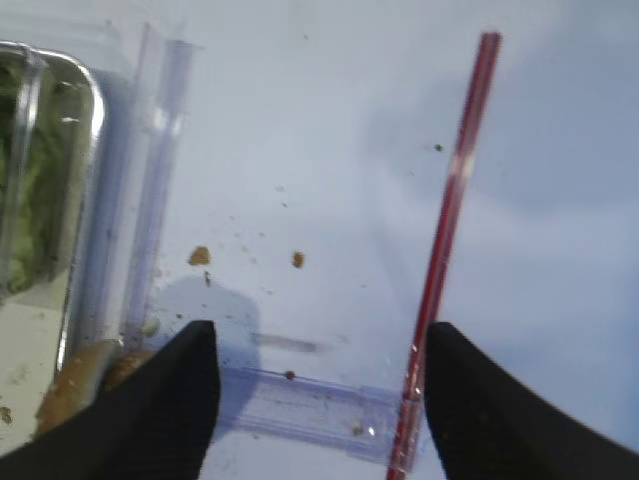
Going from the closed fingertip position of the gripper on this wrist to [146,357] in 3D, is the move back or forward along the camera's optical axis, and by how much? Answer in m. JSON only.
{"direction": "forward", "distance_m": 0.111}

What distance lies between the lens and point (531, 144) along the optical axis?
0.262 meters

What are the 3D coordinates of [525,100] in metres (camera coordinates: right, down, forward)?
(0.108, -0.066, 0.261)

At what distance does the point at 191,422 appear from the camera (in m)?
0.099

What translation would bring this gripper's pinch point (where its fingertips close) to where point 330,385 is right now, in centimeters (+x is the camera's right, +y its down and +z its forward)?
(0.5, 5.9, 15.9)

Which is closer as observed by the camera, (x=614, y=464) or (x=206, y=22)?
(x=614, y=464)

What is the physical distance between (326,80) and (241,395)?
0.607 ft

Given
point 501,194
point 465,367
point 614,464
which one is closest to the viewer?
point 614,464

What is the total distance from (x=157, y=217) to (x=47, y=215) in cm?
5.8

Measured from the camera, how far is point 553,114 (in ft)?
0.854

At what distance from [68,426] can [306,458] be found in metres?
0.234

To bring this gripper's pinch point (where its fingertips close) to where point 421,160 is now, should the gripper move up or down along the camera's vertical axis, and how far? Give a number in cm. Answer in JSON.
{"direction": "up", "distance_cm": 6.8}

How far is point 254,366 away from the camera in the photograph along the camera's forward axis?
0.923 feet

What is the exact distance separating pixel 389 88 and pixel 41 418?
8.86 inches

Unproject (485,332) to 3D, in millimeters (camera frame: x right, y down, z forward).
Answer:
(90, 59, 270)

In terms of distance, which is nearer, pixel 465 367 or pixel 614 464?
pixel 614 464

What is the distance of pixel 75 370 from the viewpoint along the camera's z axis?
209 mm

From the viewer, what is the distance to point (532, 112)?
0.261 metres

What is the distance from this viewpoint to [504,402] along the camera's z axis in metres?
0.081

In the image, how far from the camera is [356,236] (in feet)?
0.893

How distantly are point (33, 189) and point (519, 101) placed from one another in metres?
0.262

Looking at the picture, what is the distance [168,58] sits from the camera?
0.900 feet

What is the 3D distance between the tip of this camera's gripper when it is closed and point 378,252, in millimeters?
157

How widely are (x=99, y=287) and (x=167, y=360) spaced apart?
0.702 ft

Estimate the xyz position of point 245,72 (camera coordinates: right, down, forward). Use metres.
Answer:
(-0.043, -0.084, 0.271)

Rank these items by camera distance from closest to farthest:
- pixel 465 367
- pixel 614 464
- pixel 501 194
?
1. pixel 614 464
2. pixel 465 367
3. pixel 501 194
